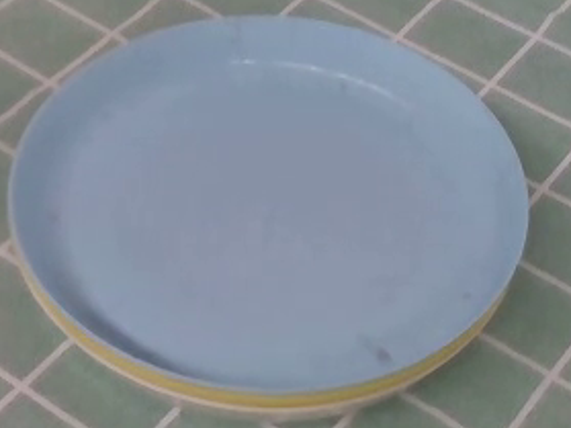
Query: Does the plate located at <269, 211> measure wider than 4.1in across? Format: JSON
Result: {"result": true}
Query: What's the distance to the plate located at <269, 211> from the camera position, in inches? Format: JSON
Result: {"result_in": 18.5}
